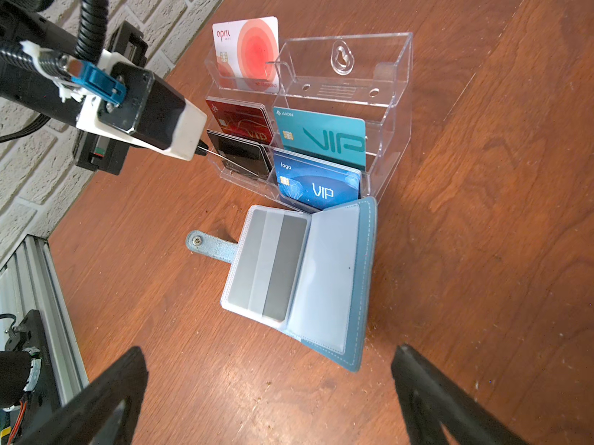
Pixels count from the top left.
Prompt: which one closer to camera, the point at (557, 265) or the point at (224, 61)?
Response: The point at (557, 265)

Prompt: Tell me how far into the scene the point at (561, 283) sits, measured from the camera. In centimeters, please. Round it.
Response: 18 cm

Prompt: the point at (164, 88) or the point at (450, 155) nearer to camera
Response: The point at (164, 88)

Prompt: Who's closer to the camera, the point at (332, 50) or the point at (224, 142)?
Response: The point at (332, 50)

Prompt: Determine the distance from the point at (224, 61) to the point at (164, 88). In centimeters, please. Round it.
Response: 17 cm

